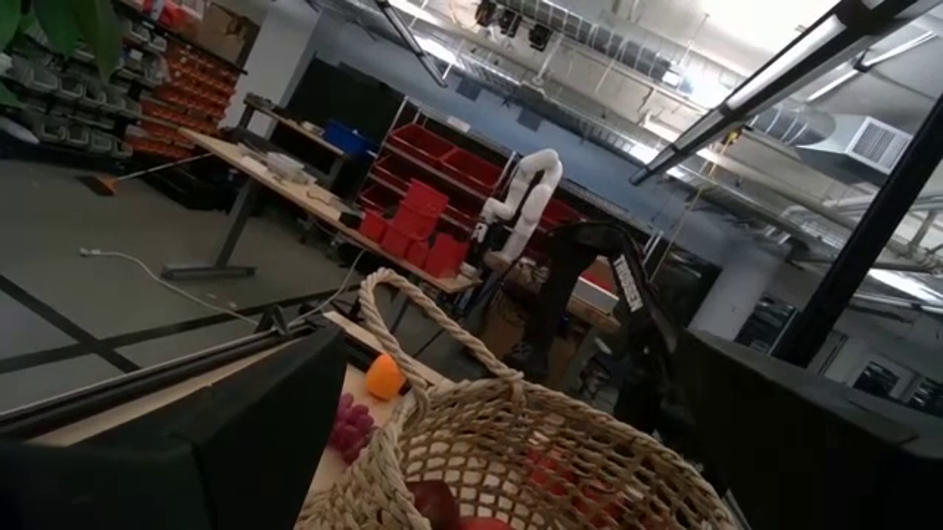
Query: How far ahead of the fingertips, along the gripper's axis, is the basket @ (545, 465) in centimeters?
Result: 26.3
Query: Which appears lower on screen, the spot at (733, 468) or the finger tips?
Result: the spot at (733, 468)
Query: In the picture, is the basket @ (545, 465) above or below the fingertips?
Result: below
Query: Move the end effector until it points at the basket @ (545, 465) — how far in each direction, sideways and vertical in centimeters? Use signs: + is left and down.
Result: [-5.6, 27.1]
